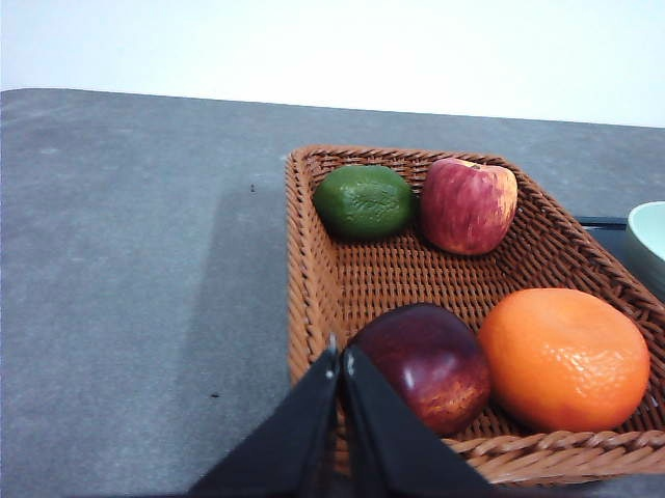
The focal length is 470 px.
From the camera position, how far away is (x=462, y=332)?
0.691 ft

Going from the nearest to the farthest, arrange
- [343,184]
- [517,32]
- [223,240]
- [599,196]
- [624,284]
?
1. [624,284]
2. [343,184]
3. [223,240]
4. [599,196]
5. [517,32]

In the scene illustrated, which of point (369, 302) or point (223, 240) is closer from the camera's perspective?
point (369, 302)

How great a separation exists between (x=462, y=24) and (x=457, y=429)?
62.3 cm

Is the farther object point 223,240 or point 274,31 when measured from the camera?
point 274,31

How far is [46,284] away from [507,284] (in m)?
0.320

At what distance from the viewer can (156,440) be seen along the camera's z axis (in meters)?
0.230

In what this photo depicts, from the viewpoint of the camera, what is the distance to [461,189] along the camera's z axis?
33.2cm

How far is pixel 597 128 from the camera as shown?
29.96 inches

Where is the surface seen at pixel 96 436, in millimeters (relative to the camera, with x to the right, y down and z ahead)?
(-120, 91, 229)

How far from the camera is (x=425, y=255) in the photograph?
0.370m

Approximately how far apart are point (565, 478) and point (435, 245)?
0.201 meters

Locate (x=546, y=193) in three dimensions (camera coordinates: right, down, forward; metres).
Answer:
(0.152, -0.042, 0.361)

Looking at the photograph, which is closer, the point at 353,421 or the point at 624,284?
the point at 353,421

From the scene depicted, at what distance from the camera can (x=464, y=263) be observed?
0.365 m

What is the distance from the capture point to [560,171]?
58.3 cm

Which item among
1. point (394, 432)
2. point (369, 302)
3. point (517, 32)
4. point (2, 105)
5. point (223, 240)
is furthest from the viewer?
point (517, 32)

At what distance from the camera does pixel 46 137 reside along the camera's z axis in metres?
0.519

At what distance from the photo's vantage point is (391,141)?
24.26 inches

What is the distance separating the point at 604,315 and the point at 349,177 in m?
0.191

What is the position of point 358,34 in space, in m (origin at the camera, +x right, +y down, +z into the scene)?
(0.018, -0.300, 0.664)

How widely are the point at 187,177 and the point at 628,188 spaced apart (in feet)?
1.628

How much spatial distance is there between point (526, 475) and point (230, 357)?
0.575 ft
